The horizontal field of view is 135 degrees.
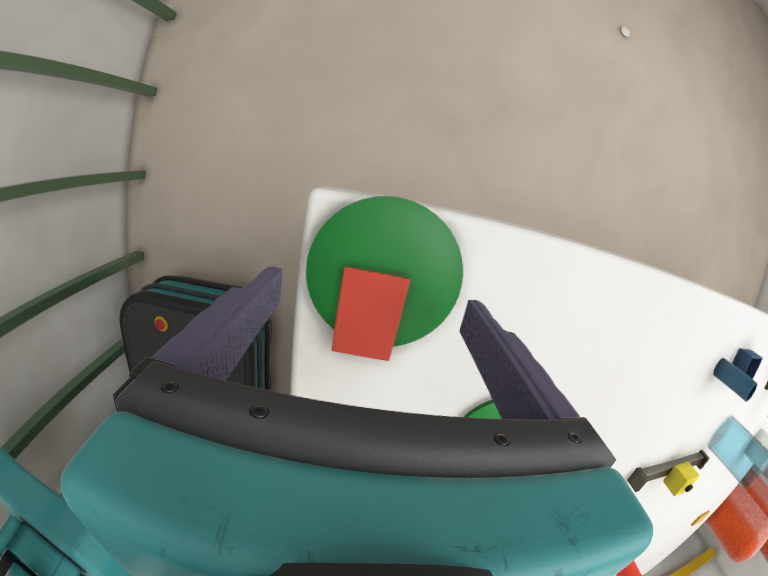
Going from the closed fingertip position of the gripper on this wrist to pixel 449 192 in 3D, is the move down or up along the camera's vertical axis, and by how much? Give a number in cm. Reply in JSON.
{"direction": "up", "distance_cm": 29.8}

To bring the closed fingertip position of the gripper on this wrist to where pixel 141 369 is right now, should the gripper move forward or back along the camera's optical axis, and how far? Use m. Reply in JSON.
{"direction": "back", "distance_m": 0.130}

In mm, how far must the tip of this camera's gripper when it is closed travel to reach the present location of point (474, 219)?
105

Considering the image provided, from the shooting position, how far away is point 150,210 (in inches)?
36.54

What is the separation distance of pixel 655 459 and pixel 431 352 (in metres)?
0.511

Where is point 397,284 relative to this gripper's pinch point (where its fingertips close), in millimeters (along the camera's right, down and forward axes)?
(16, -11, 25)

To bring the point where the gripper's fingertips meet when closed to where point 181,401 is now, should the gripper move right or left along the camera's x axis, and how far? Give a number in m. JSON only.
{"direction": "left", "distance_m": 0.040}

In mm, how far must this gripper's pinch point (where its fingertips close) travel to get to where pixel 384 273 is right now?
34

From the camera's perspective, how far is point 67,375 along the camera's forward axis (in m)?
0.679

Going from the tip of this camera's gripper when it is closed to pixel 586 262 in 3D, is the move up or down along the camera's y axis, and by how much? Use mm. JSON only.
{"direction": "up", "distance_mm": 31}

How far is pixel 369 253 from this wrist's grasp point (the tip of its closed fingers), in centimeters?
4.0

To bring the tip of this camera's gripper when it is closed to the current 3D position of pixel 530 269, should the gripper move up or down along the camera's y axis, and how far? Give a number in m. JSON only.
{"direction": "up", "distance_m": 0.024}

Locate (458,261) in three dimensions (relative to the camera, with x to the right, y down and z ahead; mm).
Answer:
(56, -20, 240)

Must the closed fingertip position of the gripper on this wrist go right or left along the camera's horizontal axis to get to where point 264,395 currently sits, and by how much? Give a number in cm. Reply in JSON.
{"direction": "left", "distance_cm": 2.2}

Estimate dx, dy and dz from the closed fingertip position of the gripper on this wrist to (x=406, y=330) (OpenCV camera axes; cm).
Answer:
(2.4, 2.5, 4.5)

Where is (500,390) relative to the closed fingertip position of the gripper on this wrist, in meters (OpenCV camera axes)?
(0.060, 0.039, -0.070)

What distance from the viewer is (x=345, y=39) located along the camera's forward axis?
0.778 metres

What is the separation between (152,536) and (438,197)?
99.2 cm

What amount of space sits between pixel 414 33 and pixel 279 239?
77.6 centimetres

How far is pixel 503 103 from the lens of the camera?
2.791ft
